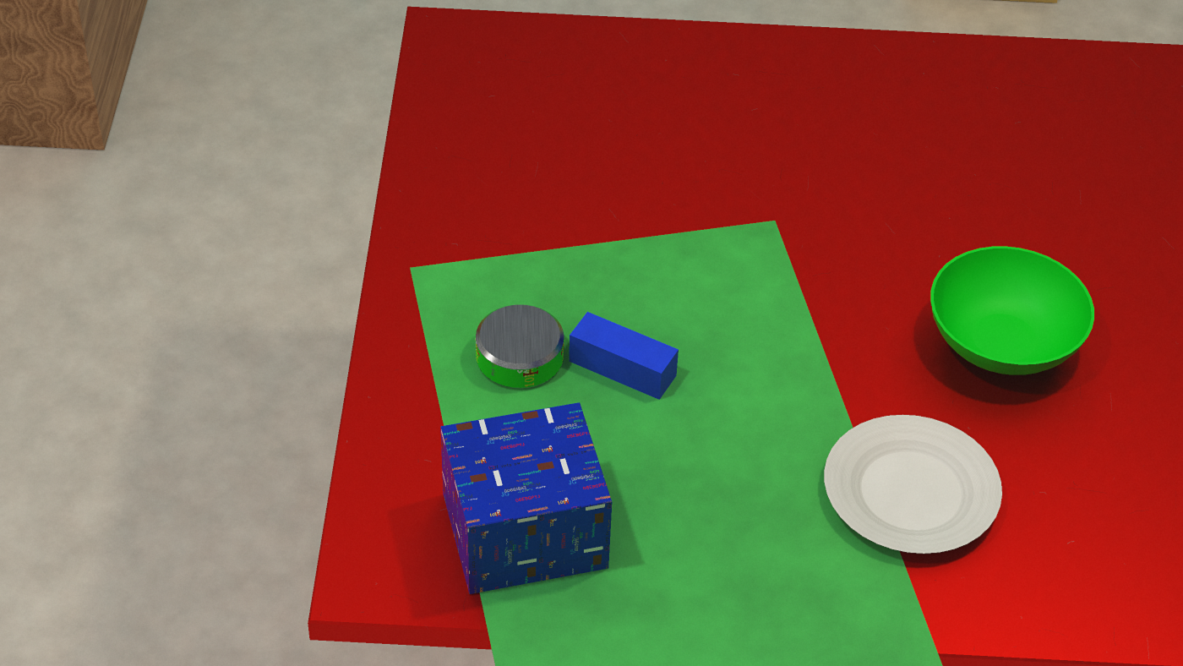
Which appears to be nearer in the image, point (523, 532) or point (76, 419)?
point (523, 532)

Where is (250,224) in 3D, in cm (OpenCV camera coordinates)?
(-50.9, -16.2, 332.4)

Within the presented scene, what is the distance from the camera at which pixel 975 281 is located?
2.216 metres

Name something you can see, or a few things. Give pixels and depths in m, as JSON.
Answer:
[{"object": "box", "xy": [526, 497], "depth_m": 1.919}, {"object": "bowl", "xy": [1011, 309], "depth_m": 2.215}]

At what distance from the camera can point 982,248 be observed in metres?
2.207

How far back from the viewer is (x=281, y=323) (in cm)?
318.9

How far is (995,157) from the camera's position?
2.374 metres

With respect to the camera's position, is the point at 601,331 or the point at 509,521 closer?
the point at 509,521

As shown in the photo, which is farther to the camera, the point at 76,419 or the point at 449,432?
the point at 76,419

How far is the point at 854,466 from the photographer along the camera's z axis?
81.35 inches

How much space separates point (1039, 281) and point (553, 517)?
0.601 metres

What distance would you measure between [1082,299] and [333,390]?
125.9 cm

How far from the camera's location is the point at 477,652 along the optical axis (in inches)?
110.70

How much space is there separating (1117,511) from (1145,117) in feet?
1.836

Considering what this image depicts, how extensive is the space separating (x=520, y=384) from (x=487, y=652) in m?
0.778

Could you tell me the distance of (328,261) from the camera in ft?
10.745

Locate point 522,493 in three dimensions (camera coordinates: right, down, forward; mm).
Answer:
(-60, 138, 1922)

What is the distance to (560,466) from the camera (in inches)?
76.54
